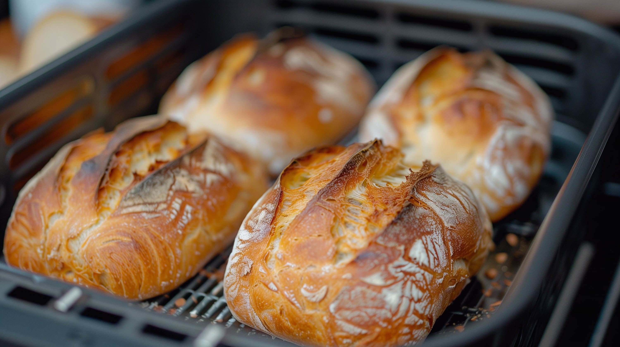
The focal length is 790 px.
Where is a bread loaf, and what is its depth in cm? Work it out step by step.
Pixel: (132, 207)
Opposite edges: (4, 241), (265, 174)
Size in pixels = √((265 − 4)² + (241 − 174)²) = 269 px
Real size ≈ 11.3 cm
Distance = focal length × real size ÷ size in pixels = 790 × 11.3 ÷ 269 = 33.2 cm
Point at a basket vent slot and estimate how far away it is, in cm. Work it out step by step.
Pixel: (49, 110)
Opposite edges: (4, 139), (93, 82)
Size in pixels = √((93 − 4)² + (139 − 82)²) = 106 px
Real size ≈ 5.2 cm
Distance = focal length × real size ÷ size in pixels = 790 × 5.2 ÷ 106 = 38.8 cm
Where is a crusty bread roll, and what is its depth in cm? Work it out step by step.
Pixel: (273, 95)
Opposite edges: (163, 98), (371, 95)
Size in pixels = √((371 − 163)² + (98 − 95)²) = 208 px
Real size ≈ 11.1 cm
Distance = focal length × real size ÷ size in pixels = 790 × 11.1 ÷ 208 = 42.2 cm
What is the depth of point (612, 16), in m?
0.43
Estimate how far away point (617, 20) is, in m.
0.43
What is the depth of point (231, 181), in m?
0.36
